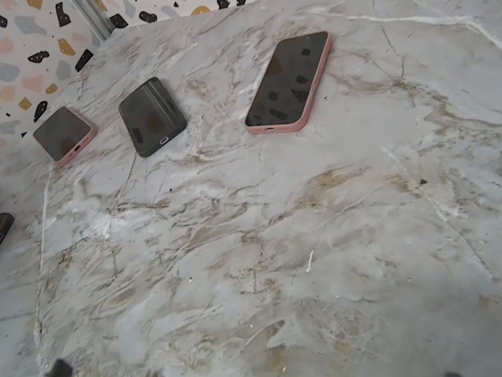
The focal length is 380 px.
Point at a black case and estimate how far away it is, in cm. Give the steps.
Position in the image: (154, 120)
Edges: (128, 133), (172, 100)
Size in pixels = sqrt((172 - 128)^2 + (133 - 100)^2) = 55 px
Physical size: about 7.5 cm
Distance from the camera = focal length * physical size / size in pixels = 380 * 7.5 / 55 = 51.8 cm
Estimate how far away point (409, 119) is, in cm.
34.1
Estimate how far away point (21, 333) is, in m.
0.386
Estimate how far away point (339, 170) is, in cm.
34.1
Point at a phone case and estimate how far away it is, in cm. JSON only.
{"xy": [90, 134], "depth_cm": 57.2}
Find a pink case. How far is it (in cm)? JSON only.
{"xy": [296, 125], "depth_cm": 39.1}
